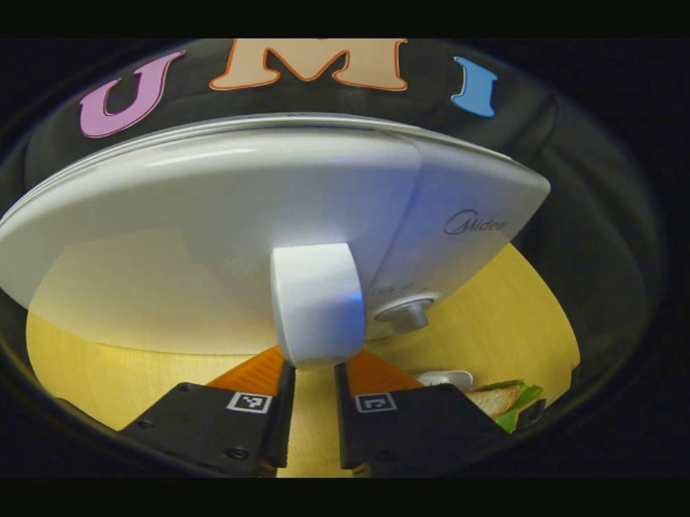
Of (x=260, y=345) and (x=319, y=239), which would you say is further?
(x=260, y=345)

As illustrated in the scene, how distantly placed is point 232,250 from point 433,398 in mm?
102

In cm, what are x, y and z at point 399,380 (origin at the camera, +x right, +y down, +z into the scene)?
(2.8, 6.4, 9.2)

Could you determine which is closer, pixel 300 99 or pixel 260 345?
pixel 260 345

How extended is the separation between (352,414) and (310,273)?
0.200 feet

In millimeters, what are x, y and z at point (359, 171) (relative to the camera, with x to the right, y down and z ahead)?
(4, -28, 61)

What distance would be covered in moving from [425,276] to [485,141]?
534 mm

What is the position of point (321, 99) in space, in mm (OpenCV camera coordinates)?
(-29, -311, 304)

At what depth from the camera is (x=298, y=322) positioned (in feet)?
0.233

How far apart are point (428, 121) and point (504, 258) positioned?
366mm

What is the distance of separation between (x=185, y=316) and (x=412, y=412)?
0.425 ft

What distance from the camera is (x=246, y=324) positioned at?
0.126 metres

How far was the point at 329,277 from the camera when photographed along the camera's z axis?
7.4 centimetres

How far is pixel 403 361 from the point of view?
0.767 feet

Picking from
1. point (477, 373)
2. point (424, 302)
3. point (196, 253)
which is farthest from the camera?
point (477, 373)

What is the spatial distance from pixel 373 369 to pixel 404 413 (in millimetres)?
40

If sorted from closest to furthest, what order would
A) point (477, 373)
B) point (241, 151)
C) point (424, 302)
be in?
point (241, 151) < point (424, 302) < point (477, 373)

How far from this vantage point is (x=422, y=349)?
248 mm

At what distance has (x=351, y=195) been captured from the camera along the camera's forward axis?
0.067 m

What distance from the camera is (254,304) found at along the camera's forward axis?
10.7 centimetres

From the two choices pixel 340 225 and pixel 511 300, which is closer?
pixel 340 225

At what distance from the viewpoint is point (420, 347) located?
0.249 metres

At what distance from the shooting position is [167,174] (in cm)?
4.4
